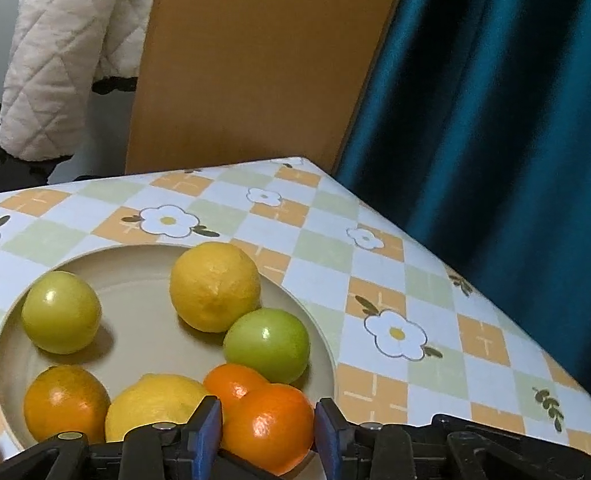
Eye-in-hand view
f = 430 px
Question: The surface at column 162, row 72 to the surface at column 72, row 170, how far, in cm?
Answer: 74.2 cm.

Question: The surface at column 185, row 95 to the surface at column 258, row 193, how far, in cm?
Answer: 20.7 cm.

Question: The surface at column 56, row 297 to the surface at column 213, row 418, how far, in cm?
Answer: 13.2 cm.

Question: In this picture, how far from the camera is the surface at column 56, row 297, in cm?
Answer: 20.1 cm.

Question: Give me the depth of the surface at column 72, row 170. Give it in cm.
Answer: 111.3 cm.

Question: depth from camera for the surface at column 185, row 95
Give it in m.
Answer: 0.558 m.

